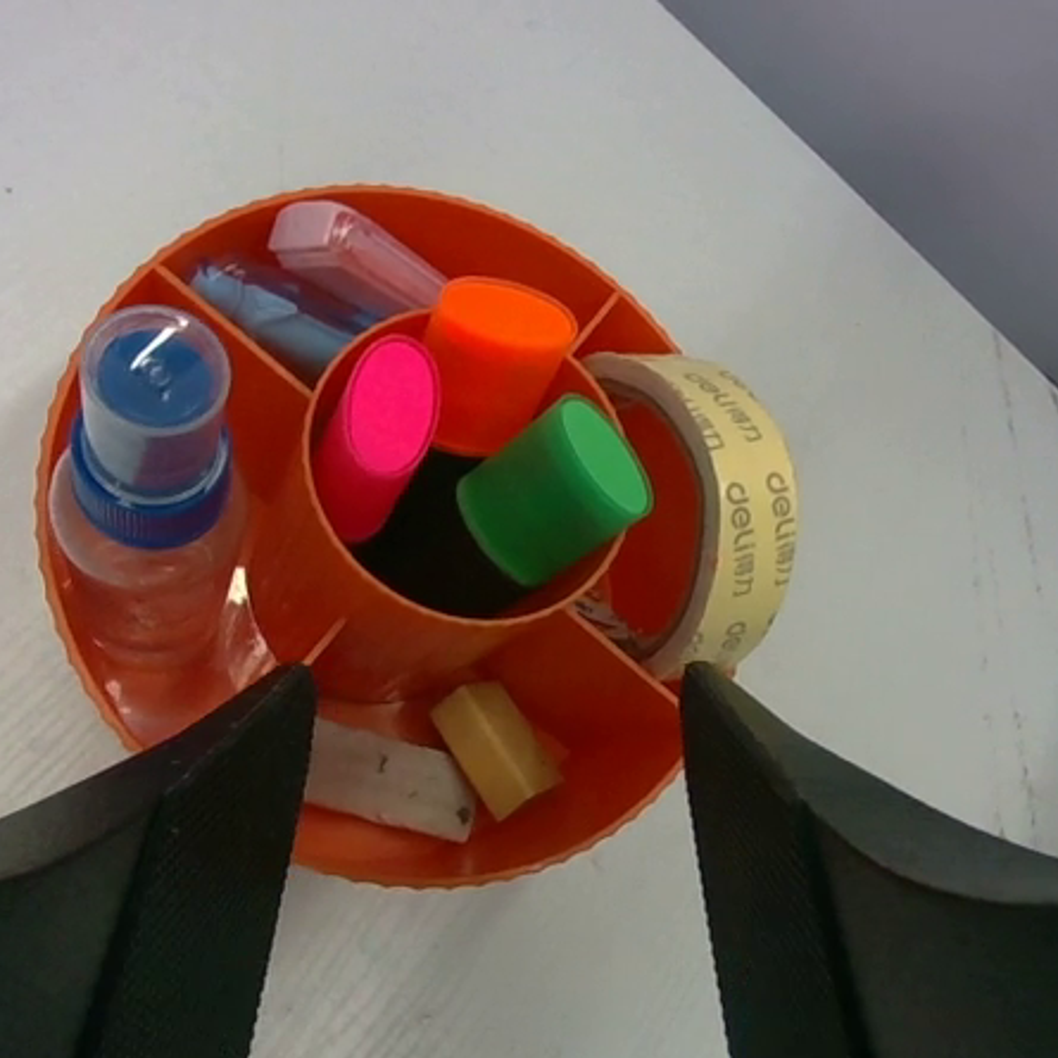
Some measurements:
Would you say the tan block at (498,745) is wider than 1.4 inches? (Y/N)
Answer:
N
Which is the more distant of the white eraser at (388,778) and the blue cap at (148,476)?
Answer:
The white eraser is further away.
Not the pixel distance, the real one: how far is the orange pot at (486,857) from the blue cap at (148,476) in inches? Roughly is fine.
Answer:
approx 5 inches
